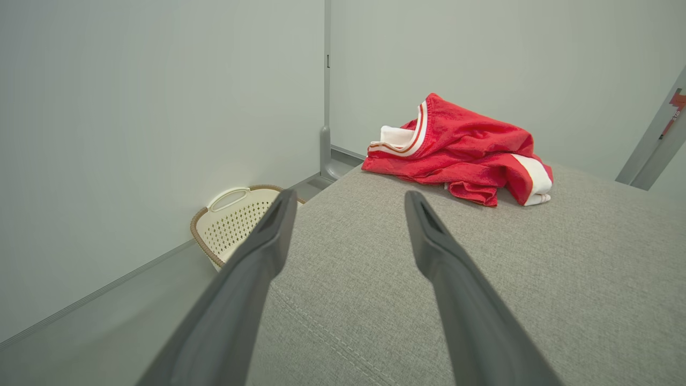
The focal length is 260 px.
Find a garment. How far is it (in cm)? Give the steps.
Location: (458, 149)
Opposite edges: (452, 194), (476, 113)
Span in pixels = sqrt((476 - 452)**2 + (194 - 113)**2) = 84 px
True span ~ 11.7 cm
Distance from the camera = focal length * true span / span in pixels = 260 * 11.7 / 84 = 36.2 cm
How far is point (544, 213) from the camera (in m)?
0.320
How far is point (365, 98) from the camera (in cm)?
98.0
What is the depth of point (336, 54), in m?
0.973
